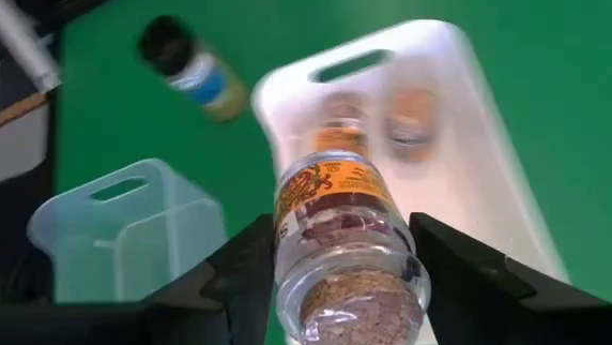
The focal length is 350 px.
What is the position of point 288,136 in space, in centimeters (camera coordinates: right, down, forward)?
(-1.4, -2.8, 27.0)

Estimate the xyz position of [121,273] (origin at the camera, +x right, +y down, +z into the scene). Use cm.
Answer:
(-17.9, 9.8, 33.4)

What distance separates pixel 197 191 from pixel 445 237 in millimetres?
249

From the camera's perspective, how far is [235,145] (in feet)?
1.12

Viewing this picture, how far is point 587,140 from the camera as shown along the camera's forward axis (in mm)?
244

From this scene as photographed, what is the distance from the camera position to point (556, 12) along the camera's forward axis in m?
0.28

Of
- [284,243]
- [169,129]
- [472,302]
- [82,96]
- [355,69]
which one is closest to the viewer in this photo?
[472,302]

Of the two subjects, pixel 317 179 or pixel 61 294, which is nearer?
pixel 317 179

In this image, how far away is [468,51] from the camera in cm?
29.2

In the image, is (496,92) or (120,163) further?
(120,163)

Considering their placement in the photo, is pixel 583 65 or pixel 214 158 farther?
pixel 214 158

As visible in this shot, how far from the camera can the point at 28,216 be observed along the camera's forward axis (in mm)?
406

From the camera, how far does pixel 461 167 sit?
0.860ft

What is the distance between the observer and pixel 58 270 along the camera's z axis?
275mm

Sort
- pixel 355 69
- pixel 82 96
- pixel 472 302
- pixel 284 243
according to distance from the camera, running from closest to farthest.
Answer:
pixel 472 302, pixel 284 243, pixel 355 69, pixel 82 96

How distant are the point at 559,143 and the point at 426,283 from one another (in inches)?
9.16

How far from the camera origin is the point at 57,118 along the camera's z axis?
446 millimetres

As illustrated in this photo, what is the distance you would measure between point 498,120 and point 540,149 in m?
0.04

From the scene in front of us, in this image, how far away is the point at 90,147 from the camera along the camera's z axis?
1.339 feet

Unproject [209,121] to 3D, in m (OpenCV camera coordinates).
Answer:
(-0.101, -0.053, 0.360)

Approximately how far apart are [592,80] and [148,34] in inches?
13.24

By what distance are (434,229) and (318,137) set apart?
7.00 inches

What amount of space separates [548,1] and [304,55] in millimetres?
212
